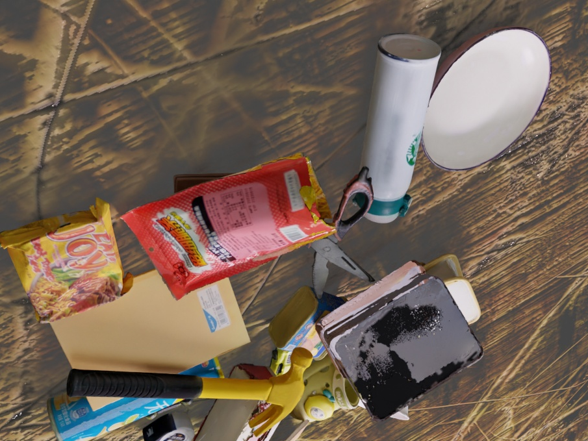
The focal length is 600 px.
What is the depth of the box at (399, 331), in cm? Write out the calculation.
Opposite edges: (342, 376), (472, 291)
Physical size ~ 21.9 cm
Size in pixels = sqrt((472 - 342)**2 + (376 - 291)**2) = 155 px
Distance = focal length * physical size / size in pixels = 600 * 21.9 / 155 = 84.8 cm
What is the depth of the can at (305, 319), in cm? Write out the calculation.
Opposite edges: (330, 294), (276, 349)
Physical size ~ 11.3 cm
Size in pixels = sqrt((330 - 276)**2 + (349 - 294)**2) = 77 px
Distance = focal length * physical size / size in pixels = 600 * 11.3 / 77 = 88.1 cm
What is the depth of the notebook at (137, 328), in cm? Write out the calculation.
Opposite edges: (69, 362), (233, 291)
Physical size ~ 21.5 cm
Size in pixels = sqrt((233 - 69)**2 + (362 - 291)**2) = 179 px
Distance = focal length * physical size / size in pixels = 600 * 21.5 / 179 = 72.1 cm
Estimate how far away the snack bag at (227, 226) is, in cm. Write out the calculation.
Opposite edges: (149, 258), (320, 187)
Physical size ~ 19.9 cm
Size in pixels = sqrt((320 - 149)**2 + (258 - 187)**2) = 185 px
Distance = focal length * physical size / size in pixels = 600 * 19.9 / 185 = 64.5 cm
